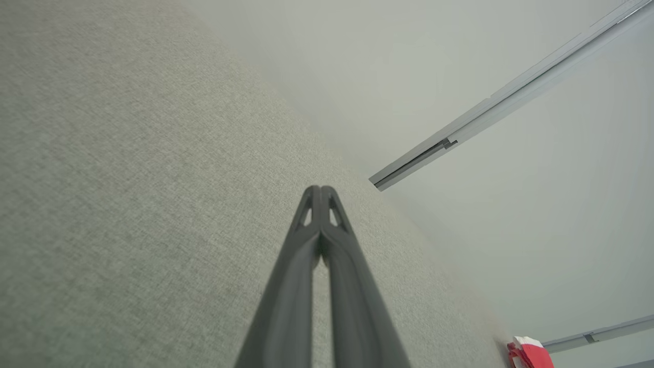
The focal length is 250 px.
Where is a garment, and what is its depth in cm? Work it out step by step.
Pixel: (529, 352)
Edges: (508, 352), (547, 352)
Apparent size = 547 - 508 = 39 px
Real size ≈ 6.9 cm
Depth = focal length * real size / apparent size = 250 * 6.9 / 39 = 44.2 cm
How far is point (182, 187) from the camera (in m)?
0.173
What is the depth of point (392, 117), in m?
0.666
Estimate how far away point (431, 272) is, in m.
0.398
